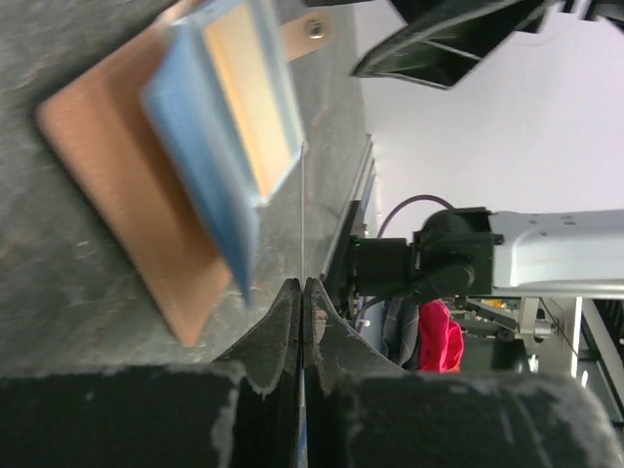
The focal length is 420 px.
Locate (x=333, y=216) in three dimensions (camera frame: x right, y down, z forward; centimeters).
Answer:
(2.2, -1.7, 42.7)

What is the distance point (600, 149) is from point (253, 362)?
0.718 m

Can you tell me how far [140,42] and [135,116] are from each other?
2.6 centimetres

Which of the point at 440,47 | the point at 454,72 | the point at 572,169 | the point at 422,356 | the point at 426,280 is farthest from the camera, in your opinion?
the point at 422,356

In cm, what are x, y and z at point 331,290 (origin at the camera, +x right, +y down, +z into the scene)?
(1.7, 5.1, 38.1)

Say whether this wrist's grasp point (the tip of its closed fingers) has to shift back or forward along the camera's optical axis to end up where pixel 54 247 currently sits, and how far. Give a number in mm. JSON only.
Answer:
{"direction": "back", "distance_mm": 40}

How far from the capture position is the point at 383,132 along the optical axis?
68.9 cm

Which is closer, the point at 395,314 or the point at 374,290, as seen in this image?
the point at 374,290

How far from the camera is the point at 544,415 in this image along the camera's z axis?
0.031 meters

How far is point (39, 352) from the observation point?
0.105 meters

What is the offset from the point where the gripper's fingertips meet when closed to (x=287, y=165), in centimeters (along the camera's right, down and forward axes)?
(-1.1, -5.8, 8.8)

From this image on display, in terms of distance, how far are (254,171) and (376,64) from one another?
7.7cm

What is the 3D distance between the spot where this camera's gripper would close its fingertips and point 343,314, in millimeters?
269

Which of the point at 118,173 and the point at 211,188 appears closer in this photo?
the point at 118,173

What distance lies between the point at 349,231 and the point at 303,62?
7.47 inches

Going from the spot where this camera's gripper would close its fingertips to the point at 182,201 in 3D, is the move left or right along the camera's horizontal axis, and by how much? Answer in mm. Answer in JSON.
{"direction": "left", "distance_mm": 45}

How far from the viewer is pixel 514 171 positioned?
675 mm

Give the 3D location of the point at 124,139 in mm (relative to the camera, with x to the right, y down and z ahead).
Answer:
(-57, -28, 126)

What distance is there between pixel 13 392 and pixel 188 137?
0.110 meters

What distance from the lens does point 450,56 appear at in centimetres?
23.5

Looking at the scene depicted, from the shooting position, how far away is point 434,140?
0.680 m

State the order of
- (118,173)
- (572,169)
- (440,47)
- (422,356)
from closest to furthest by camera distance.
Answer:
(118,173)
(440,47)
(572,169)
(422,356)

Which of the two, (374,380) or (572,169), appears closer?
(374,380)

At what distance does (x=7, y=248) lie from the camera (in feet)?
0.320

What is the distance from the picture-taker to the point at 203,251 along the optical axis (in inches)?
6.72

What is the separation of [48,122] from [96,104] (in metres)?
0.017

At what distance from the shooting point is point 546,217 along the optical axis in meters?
0.392
